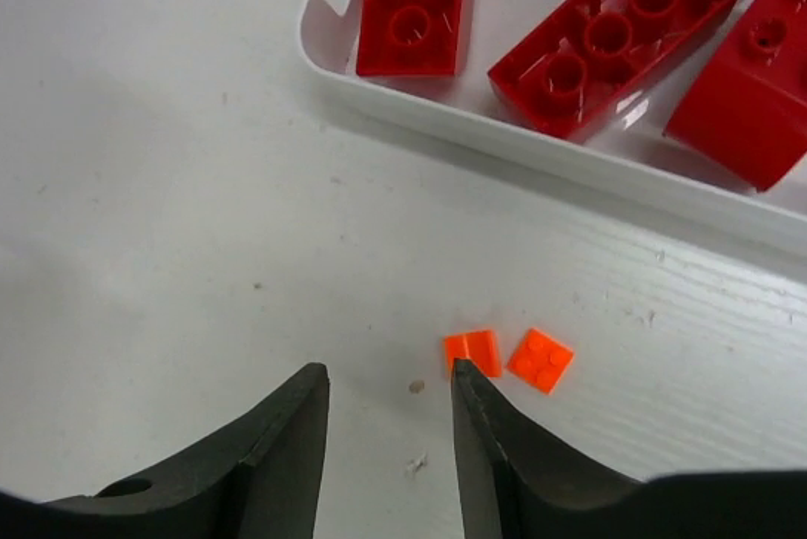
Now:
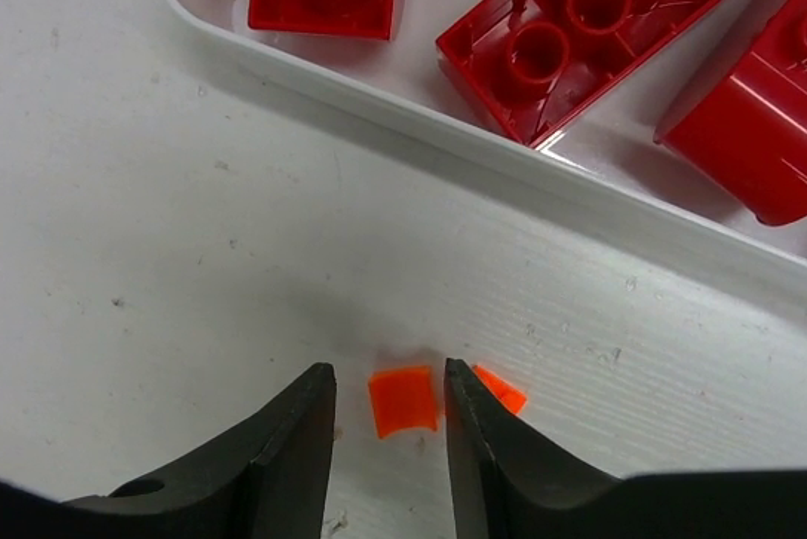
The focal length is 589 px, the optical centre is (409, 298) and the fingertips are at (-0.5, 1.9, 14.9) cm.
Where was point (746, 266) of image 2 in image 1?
[761, 238]
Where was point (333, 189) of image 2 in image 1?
[417, 193]
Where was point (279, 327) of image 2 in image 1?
[376, 300]
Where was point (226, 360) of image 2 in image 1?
[335, 328]
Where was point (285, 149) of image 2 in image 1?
[382, 165]
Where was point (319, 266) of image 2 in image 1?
[407, 251]
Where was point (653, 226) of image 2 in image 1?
[674, 207]
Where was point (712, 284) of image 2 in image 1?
[732, 255]
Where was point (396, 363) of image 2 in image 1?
[467, 327]
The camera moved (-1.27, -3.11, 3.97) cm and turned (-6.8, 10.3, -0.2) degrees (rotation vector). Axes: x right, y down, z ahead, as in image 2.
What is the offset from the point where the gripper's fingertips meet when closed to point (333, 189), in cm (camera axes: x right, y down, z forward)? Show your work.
Match in image 1: (417, 193)
Lens distortion: small
Without the rotation = (417, 193) rotated by (6.8, -10.3, 0.2) degrees = (309, 117)
Disparity in y = 117 − 189 = -72 px
Pixels from centre = 117 − 298 = -181 px
Depth = (focal length × move down − pixels from centre × move ahead) ÷ disparity = (589 × (-3.11) − (-181) × 3.97) ÷ (-72) = (-1831.79 − (-718.57)) ÷ (-72) = -1113.22 ÷ (-72) = 15.5 cm
Right of the camera = (x − centre x) × depth ÷ focal length = (333 − 409) × 15.5 ÷ 589 = -2.0 cm
Down from the camera = (y − centre y) × depth ÷ focal length = (189 − 298) × 15.5 ÷ 589 = -2.9 cm
Offset = (right, down, depth) − fingertips = (-2.0, -2.9, 15.5) − (-0.5, 1.9, 14.9) = (-1.5, -4.8, 0.6) cm
Is that point where the fingertips would close? no
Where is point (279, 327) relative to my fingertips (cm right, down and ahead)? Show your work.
Match in image 1: (376, 300)
Lens distortion: small
Without the rotation = (376, 300) rotated by (6.8, -10.3, 0.2) degrees = (267, 228)
Disparity in y = 228 − 327 = -99 px
Pixels from centre = 228 − 298 = -70 px
Depth = (focal length × move down − pixels from centre × move ahead) ÷ disparity = (589 × (-3.11) − (-70) × 3.97) ÷ (-99) = (-1831.79 − (-277.9)) ÷ (-99) = -1553.89 ÷ (-99) = 15.7 cm
Right of the camera = (x − centre x) × depth ÷ focal length = (279 − 409) × 15.7 ÷ 589 = -3.5 cm
Down from the camera = (y − centre y) × depth ÷ focal length = (327 − 298) × 15.7 ÷ 589 = 0.8 cm
Offset = (right, down, depth) − fingertips = (-3.5, 0.8, 15.7) − (-0.5, 1.9, 14.9) = (-3.0, -1.1, 0.8) cm
Is that point where the fingertips would close? maybe
